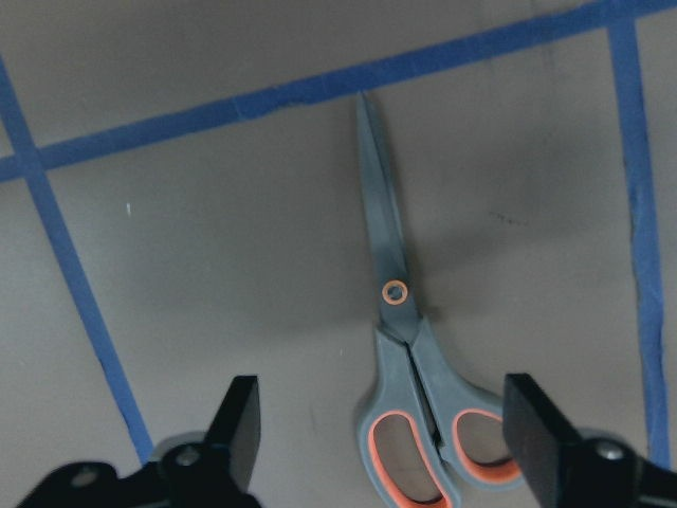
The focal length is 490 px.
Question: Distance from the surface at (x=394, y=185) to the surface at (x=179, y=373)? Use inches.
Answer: 5.2 inches

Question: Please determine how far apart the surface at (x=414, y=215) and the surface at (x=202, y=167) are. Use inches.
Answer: 3.6 inches

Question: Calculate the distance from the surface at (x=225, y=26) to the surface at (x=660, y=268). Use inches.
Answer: 8.1 inches

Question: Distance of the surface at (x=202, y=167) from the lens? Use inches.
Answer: 8.2 inches

